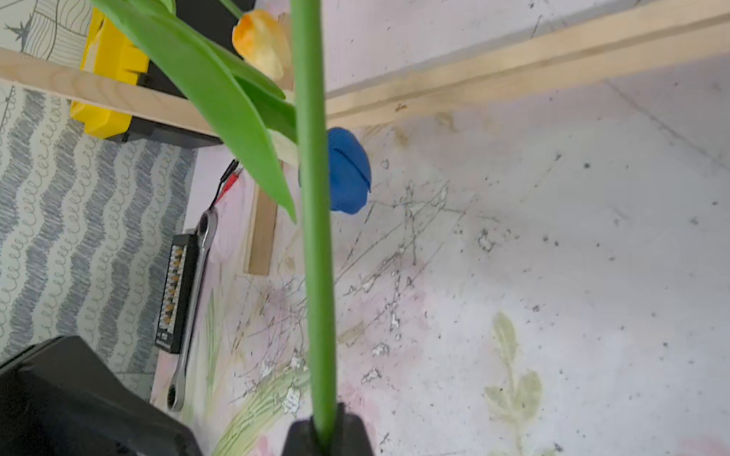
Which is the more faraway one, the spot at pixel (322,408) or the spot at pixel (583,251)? spot at pixel (583,251)
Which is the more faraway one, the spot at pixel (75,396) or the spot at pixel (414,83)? spot at pixel (414,83)
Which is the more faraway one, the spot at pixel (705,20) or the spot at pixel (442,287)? spot at pixel (442,287)
